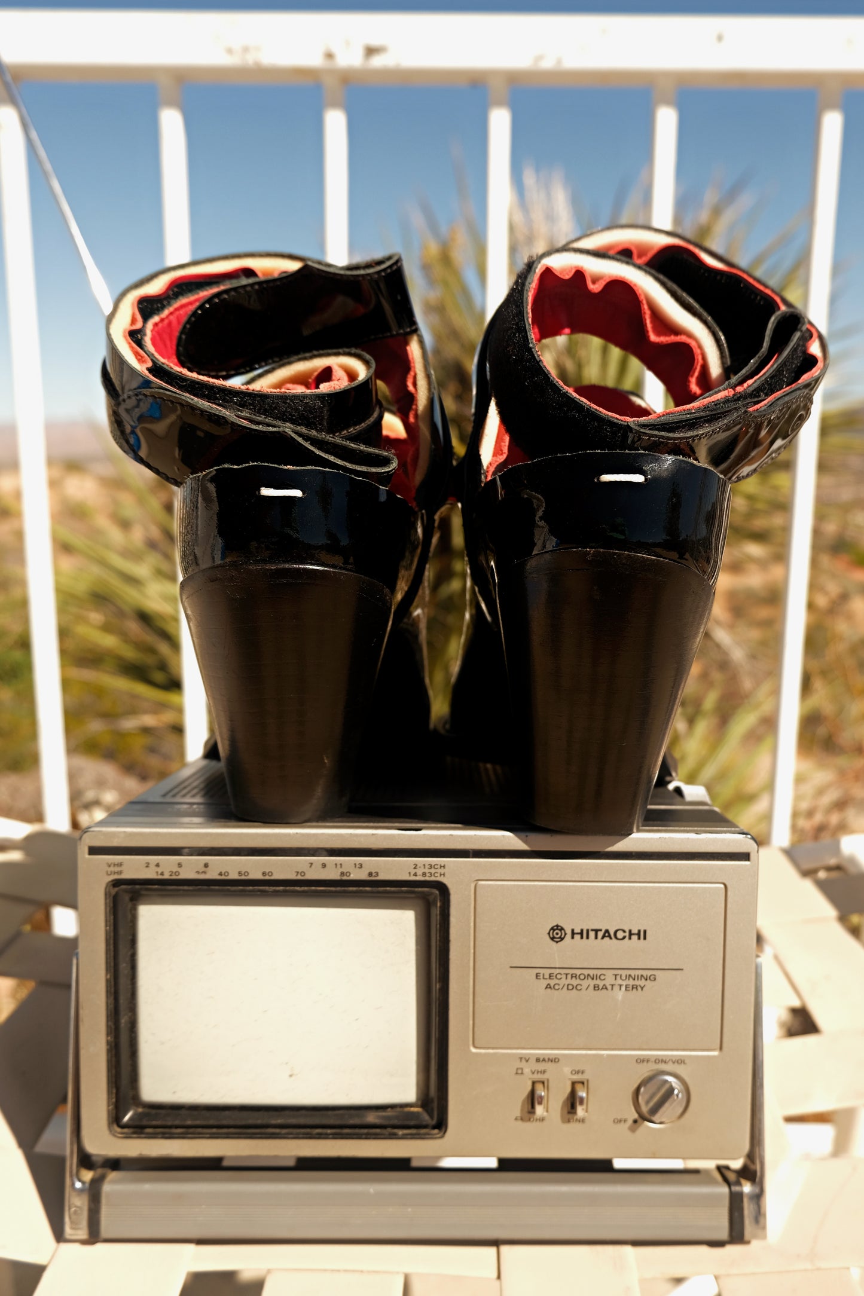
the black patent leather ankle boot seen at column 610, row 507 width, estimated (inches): 3.7
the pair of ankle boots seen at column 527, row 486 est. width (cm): 21.9
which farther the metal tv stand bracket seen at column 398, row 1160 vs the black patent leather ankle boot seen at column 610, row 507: metal tv stand bracket
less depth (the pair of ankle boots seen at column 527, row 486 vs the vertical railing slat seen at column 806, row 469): pair of ankle boots
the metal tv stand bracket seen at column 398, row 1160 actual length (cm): 24.6
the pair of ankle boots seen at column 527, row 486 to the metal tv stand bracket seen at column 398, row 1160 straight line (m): 0.254
